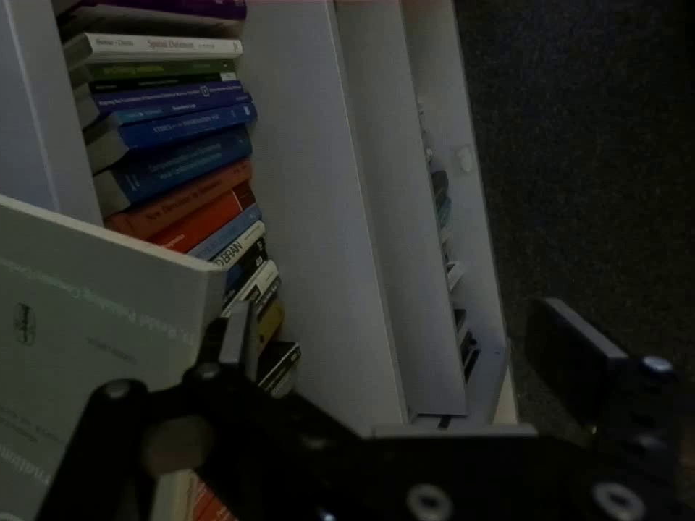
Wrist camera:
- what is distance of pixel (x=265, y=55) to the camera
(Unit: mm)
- 585 mm
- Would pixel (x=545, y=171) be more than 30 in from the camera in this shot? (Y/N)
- Y
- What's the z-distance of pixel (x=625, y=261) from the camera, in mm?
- 1239 mm
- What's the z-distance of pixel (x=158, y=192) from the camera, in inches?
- 17.9 in
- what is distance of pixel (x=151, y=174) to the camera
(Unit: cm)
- 44.9 cm
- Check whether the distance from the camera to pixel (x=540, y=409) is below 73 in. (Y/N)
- Y
